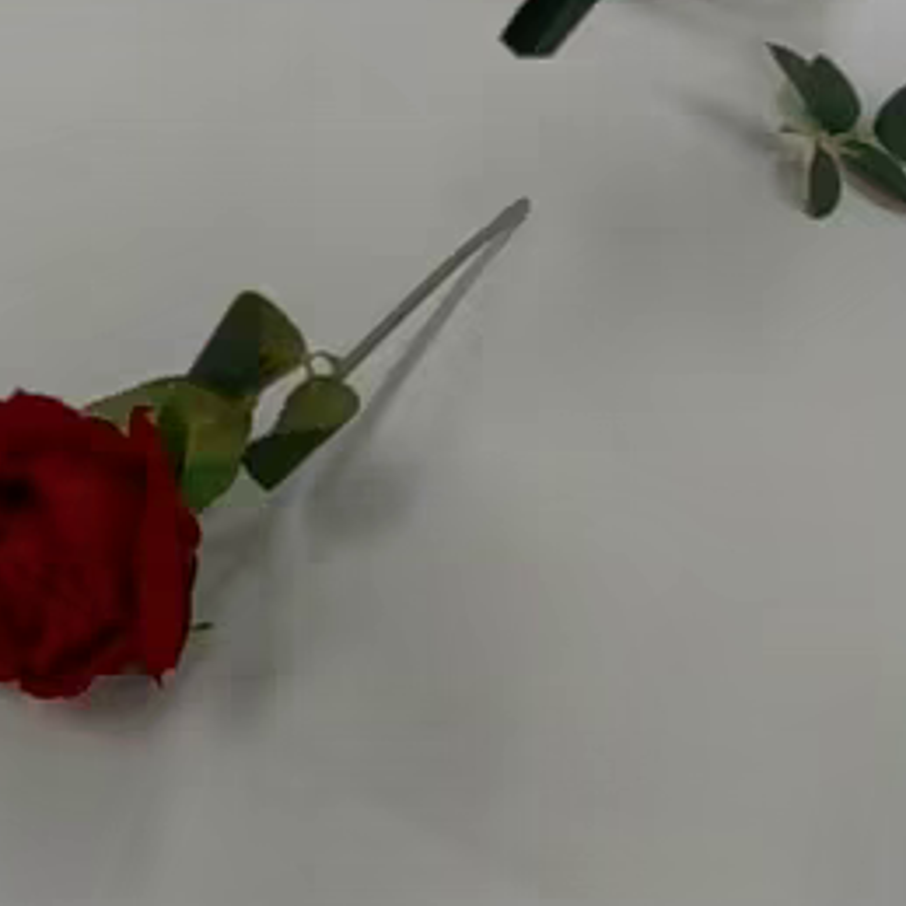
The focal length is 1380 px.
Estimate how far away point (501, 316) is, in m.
0.543
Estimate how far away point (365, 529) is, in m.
0.459
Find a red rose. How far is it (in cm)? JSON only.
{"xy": [47, 547], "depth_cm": 33.7}
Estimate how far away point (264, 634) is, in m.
0.423
